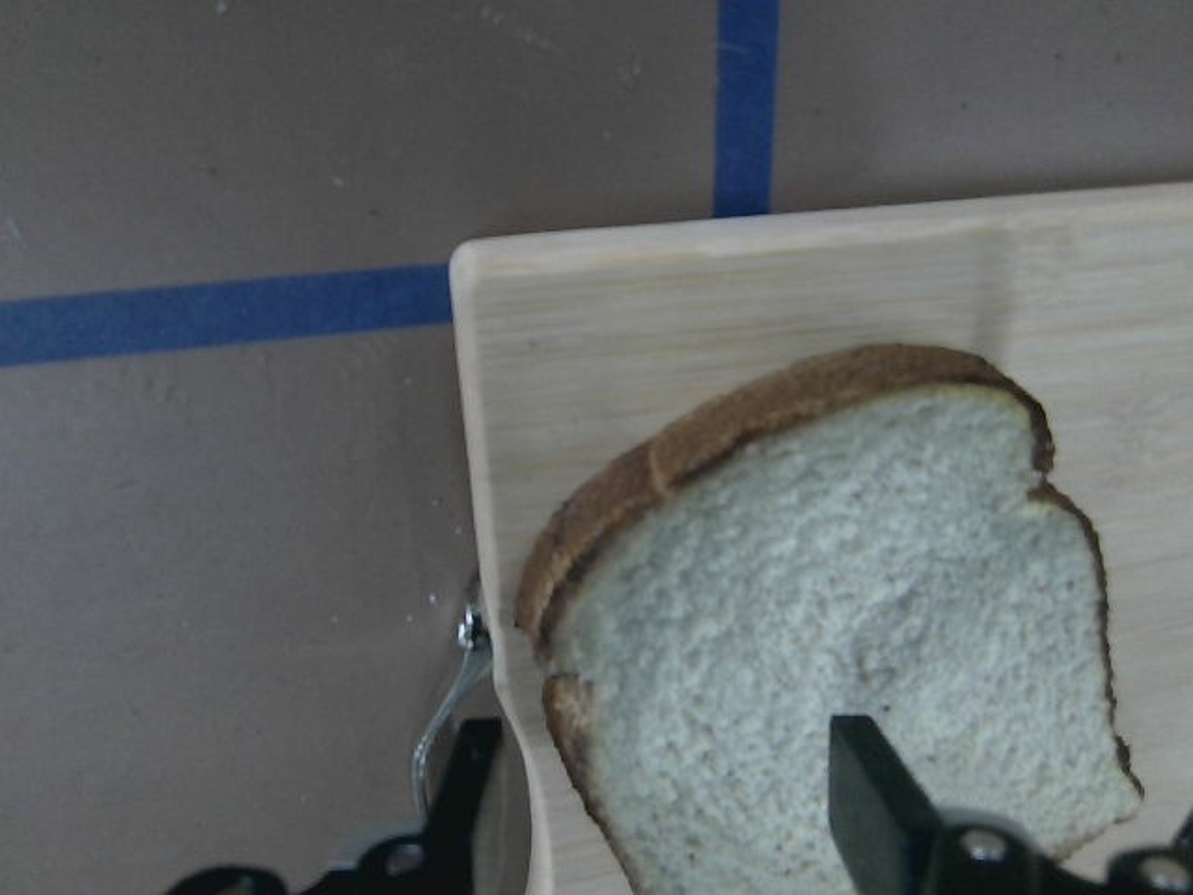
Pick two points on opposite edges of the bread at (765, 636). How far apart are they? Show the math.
Physical span ≈ 10.1 cm
Edges: (546, 677), (1102, 574)
Apparent span = √((1102 - 546)² + (677 - 574)²) = 565 px
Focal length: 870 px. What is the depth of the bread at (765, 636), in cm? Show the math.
Depth = focal length · physical span / apparent span = 870 · 10.1 / 565 = 15.6 cm
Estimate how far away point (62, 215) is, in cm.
12.2
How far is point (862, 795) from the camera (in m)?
0.136
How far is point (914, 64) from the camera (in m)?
0.139
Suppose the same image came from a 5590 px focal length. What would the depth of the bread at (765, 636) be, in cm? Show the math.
Depth = focal length · physical span / apparent span = 5590 · 10.1 / 565 = 99.9 cm
